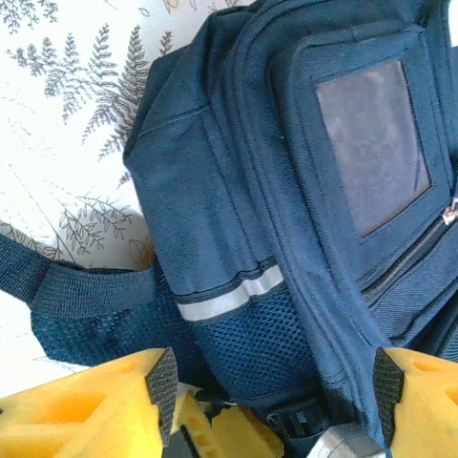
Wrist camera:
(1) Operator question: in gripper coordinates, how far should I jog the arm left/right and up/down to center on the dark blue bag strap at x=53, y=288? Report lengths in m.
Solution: left 0.111 metres, down 0.037 metres
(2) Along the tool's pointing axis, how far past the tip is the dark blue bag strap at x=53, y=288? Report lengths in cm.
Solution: ~8.5 centimetres
